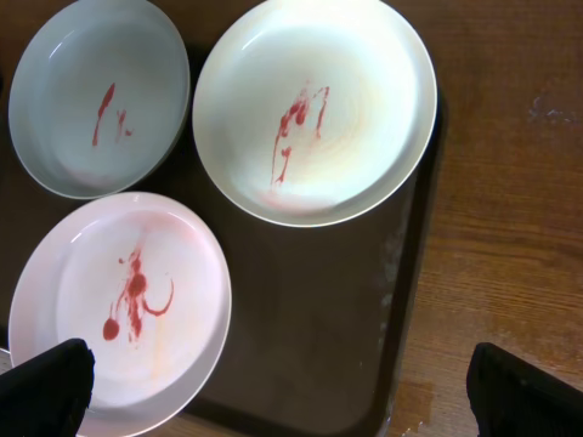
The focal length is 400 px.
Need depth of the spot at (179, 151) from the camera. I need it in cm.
34.8
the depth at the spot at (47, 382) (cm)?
7.7
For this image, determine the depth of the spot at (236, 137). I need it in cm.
32.6
